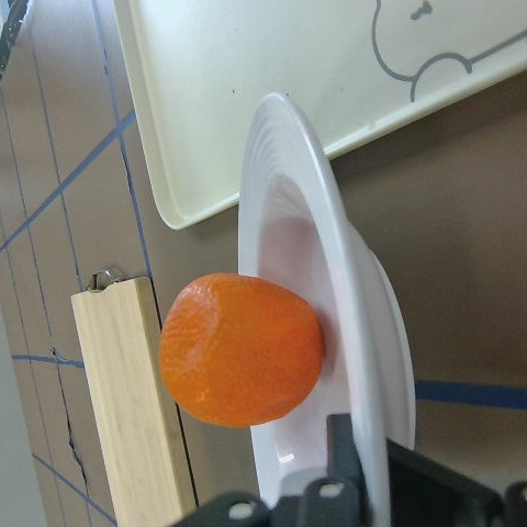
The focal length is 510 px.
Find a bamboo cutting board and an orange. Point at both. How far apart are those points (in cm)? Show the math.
Bamboo cutting board: pixel (141, 438), depth ≈ 55.2 cm
Orange: pixel (240, 345), depth ≈ 19.1 cm
Difference in the image plane ≈ 23.0 cm
Depth difference = 55.2 − 19.1 = 36.1 cm
Total distance = √(difference in the image plane² + depth difference²) = √(23.0² + 36.1²) = 42.8 cm
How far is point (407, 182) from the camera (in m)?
0.236
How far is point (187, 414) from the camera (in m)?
0.477
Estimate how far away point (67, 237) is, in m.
0.687
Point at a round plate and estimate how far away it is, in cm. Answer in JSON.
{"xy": [300, 242], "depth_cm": 21.5}
